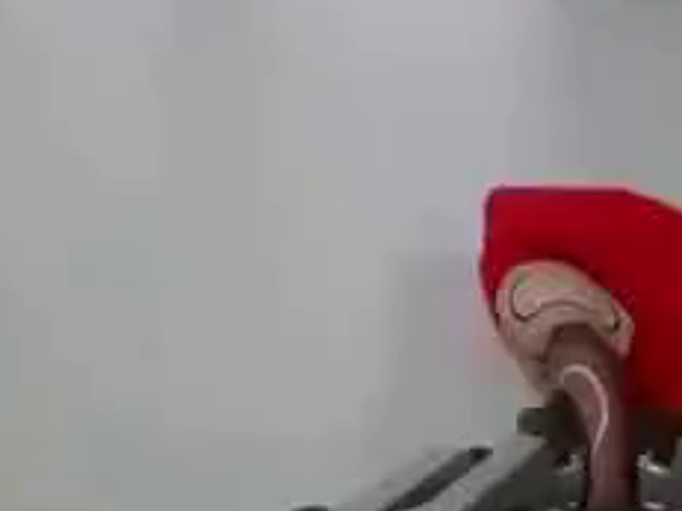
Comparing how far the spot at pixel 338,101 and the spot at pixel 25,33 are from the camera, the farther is the spot at pixel 25,33.
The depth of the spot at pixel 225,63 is 43 centimeters.
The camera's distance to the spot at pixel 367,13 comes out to 48 centimeters.
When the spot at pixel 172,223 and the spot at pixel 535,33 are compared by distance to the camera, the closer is the spot at pixel 172,223.
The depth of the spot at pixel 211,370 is 25 centimeters.
